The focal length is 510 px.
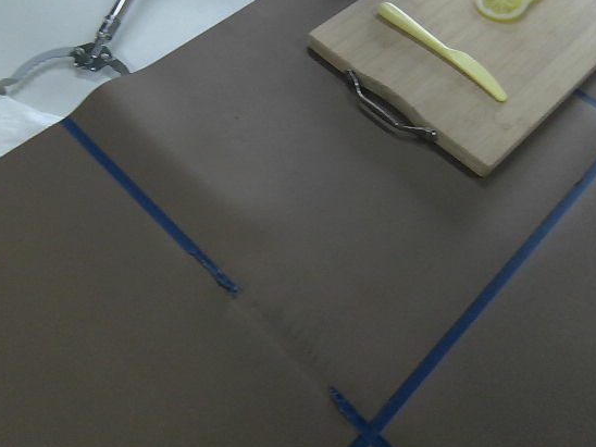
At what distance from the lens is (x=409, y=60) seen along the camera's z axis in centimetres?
51.1

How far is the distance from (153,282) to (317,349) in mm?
140

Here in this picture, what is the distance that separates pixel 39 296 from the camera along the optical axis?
0.396 meters

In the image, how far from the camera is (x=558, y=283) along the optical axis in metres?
0.421

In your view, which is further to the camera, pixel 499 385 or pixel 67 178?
pixel 67 178

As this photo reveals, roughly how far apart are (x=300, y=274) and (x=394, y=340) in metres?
0.090

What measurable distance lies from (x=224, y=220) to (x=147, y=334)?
0.367 feet

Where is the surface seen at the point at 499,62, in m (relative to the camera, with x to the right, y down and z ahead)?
(0.206, -0.165, 0.513)

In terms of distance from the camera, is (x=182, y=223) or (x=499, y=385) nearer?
(x=499, y=385)

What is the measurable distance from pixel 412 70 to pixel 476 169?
0.401ft

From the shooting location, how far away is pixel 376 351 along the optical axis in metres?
0.387

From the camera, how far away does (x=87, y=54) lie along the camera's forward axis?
74.6 cm

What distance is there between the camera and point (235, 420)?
35.9cm

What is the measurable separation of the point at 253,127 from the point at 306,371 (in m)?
0.232

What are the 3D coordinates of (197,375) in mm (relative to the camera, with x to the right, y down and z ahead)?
(-74, 111, 372)

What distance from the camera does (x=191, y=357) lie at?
0.379 metres

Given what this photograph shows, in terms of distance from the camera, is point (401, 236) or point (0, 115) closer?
point (401, 236)

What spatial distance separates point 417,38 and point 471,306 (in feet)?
0.927

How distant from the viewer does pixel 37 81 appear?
705mm

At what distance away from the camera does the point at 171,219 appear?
433 mm

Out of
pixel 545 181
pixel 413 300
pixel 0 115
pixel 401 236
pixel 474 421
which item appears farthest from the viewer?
pixel 0 115

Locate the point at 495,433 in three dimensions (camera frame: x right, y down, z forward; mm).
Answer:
(142, 151, 363)

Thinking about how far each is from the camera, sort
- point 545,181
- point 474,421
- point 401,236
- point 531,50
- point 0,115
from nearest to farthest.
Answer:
point 474,421, point 401,236, point 545,181, point 531,50, point 0,115
